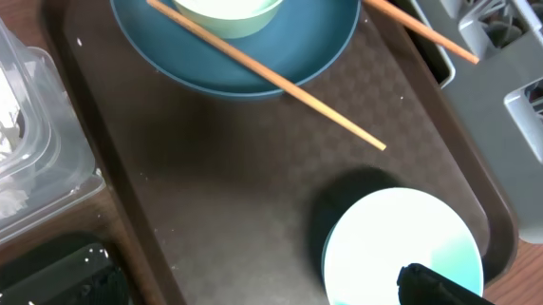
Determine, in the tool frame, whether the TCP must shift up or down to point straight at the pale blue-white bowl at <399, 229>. down
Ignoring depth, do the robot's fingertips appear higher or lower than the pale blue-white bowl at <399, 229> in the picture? lower
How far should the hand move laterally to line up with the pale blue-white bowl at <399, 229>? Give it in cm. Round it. right by 12 cm
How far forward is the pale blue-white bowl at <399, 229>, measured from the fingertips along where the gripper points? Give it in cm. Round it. around 15 cm
